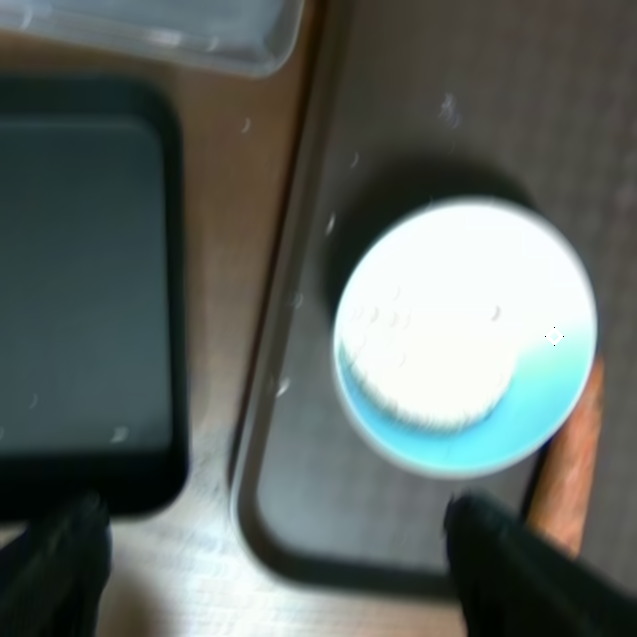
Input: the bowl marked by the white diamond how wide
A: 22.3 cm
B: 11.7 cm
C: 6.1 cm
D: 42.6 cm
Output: B
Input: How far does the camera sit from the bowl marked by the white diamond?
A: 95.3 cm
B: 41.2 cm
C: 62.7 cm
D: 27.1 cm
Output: D
